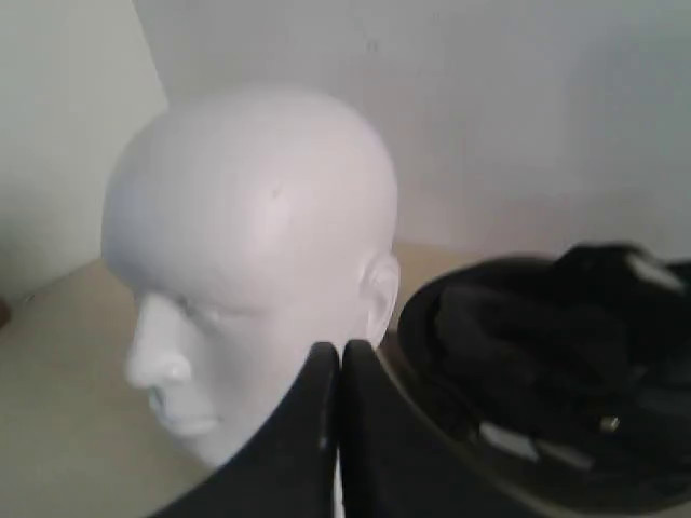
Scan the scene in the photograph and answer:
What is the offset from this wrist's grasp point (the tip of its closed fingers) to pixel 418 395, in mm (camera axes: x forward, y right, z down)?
(304, 59, 94)

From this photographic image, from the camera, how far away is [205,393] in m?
0.263

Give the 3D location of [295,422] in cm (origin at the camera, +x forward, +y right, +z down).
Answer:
(8.3, -0.8, 2.9)

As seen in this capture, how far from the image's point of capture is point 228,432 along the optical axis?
27.0 cm

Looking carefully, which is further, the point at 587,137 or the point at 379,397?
the point at 587,137

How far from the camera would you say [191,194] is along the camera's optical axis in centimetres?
22.5

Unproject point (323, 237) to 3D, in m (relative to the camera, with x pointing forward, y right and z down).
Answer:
(0.245, -0.010, 0.000)

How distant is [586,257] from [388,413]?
1.515 feet

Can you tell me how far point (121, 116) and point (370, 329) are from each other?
79.4 cm

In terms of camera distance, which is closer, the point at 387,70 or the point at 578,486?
the point at 578,486

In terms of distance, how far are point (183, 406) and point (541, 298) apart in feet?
1.215

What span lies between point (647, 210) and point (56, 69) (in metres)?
0.833

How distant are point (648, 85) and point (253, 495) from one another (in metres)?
0.574

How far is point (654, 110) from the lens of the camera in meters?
0.526

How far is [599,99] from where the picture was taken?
551 millimetres

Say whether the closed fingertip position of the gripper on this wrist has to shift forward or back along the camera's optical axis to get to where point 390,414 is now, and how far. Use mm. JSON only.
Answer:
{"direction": "back", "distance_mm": 35}

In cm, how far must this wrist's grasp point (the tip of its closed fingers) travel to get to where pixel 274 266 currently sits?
11.5

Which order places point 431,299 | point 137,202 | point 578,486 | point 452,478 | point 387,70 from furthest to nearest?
point 387,70 > point 431,299 > point 578,486 > point 137,202 > point 452,478

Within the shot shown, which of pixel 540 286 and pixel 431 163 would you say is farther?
pixel 431 163

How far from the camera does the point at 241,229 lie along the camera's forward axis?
223mm

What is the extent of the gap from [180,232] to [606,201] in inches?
20.74

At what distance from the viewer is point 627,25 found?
50.1 centimetres

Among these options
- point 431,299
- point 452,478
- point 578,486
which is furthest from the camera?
point 431,299

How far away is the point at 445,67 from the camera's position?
63.2cm

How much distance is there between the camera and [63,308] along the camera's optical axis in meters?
0.820

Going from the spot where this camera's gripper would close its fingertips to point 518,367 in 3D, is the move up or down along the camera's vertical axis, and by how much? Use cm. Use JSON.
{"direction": "down", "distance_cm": 5.2}

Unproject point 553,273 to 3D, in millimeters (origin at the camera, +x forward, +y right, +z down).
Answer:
(512, 200, 35)
